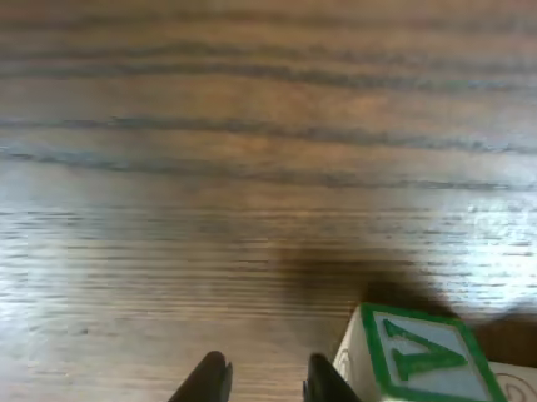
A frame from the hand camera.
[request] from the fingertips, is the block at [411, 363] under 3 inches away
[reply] yes
